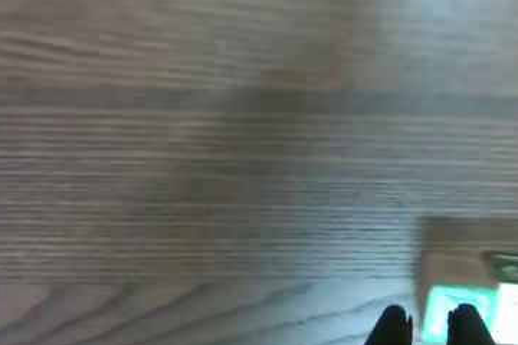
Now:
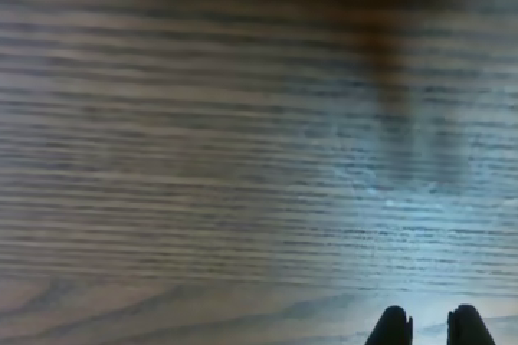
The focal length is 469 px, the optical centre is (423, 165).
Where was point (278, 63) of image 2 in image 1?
[272, 140]
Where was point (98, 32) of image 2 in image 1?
[194, 129]
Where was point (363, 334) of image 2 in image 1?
[312, 317]
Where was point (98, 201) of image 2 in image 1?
[168, 222]
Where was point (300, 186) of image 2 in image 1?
[278, 205]
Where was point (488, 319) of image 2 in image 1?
[388, 297]
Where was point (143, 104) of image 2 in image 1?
[206, 163]
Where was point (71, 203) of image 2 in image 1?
[153, 224]
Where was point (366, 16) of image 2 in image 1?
[310, 117]
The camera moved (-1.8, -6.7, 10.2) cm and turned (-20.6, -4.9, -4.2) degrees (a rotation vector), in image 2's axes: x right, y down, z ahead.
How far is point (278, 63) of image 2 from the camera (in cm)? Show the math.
In image 1: (272, 140)
Lens distortion: small
Corrected for the turn = (272, 140) rotated by (20.6, 4.9, 4.2) degrees = (313, -48)
Parallax in y = -48 - 63 = -111 px
Pixels from centre = -48 - 165 = -213 px
Depth = (focal length × move down - pixels from centre × move ahead) / parallax = (469 × (-6.7) - (-213) × 10.2) / (-111) = (-3142.3 - (-2172.6)) / (-111) = -969.7 / (-111) = 8.7 cm
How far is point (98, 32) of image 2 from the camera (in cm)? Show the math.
In image 1: (194, 129)
Lens distortion: small
Corrected for the turn = (194, 129) rotated by (20.6, 4.9, 4.2) degrees = (231, -66)
Parallax in x = 231 - 98 = 133 px
Pixels from centre = 231 - 423 = -192 px
Depth = (focal length × move right - pixels from centre × move ahead) / parallax = (469 × (-1.8) - (-192) × 10.2) / 133 = (-844.2 - (-1958.4)) / 133 = 1114.2 / 133 = 8.4 cm
